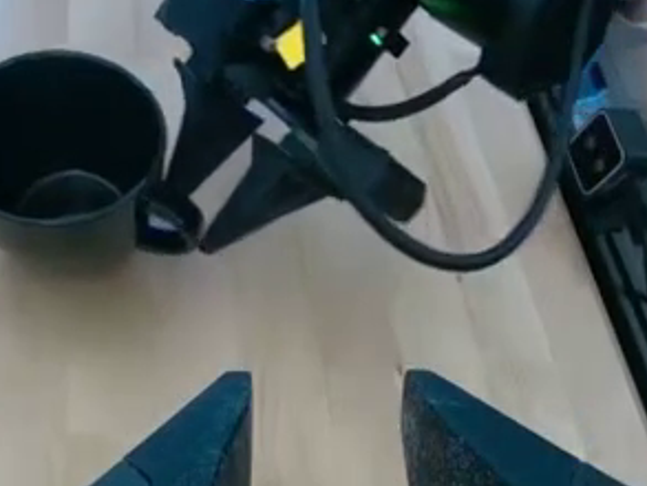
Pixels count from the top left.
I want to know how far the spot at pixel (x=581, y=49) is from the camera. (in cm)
Approx. 31 centimetres.
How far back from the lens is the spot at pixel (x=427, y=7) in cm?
Approx. 34 centimetres.
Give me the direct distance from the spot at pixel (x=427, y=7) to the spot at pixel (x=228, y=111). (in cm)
Approx. 12 centimetres.
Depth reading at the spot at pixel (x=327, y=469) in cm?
Approx. 38 centimetres.
